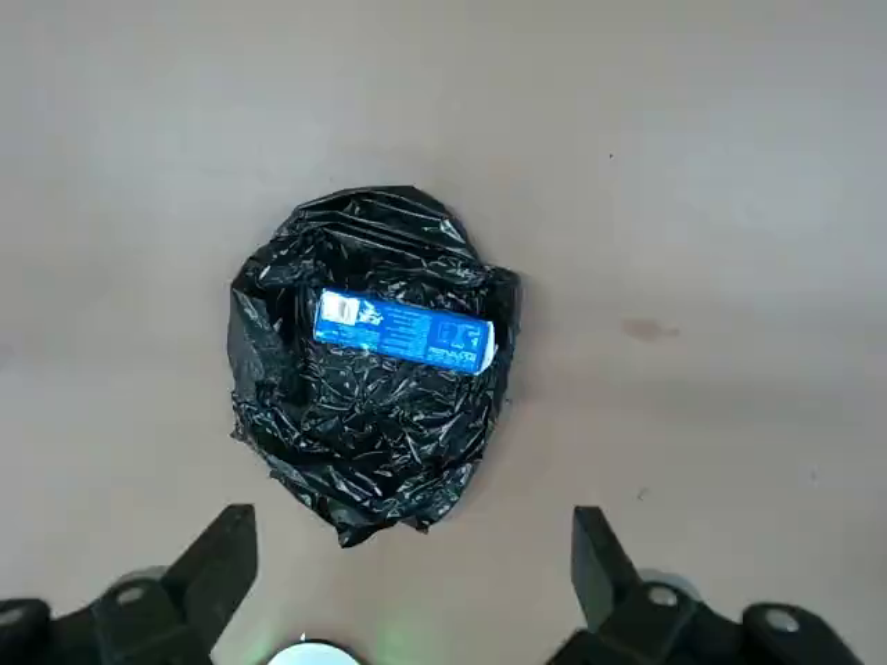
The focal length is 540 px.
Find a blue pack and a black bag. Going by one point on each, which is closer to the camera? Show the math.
Blue pack: at (448, 340), depth ≈ 55.6 cm
Black bag: at (374, 437), depth ≈ 63.9 cm
Compare the depths: 55.6 < 63.9
Closer: blue pack
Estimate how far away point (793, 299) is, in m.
0.594
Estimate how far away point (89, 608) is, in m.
0.099
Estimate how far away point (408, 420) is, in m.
0.631
